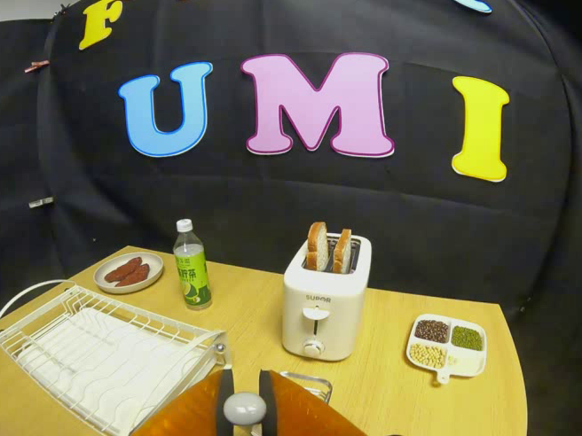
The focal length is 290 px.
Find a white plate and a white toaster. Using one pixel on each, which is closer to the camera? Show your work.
White plate: pixel (149, 259), depth ≈ 78.9 cm
White toaster: pixel (323, 296), depth ≈ 37.7 cm
Compare the depths: 37.7 < 78.9
Answer: white toaster
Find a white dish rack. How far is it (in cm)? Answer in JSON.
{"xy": [114, 358], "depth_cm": 45.2}
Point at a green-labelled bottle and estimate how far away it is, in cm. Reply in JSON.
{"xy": [189, 245], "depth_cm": 53.5}
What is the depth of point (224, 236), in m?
0.80
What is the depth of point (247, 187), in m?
0.70
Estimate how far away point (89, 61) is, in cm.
64.7
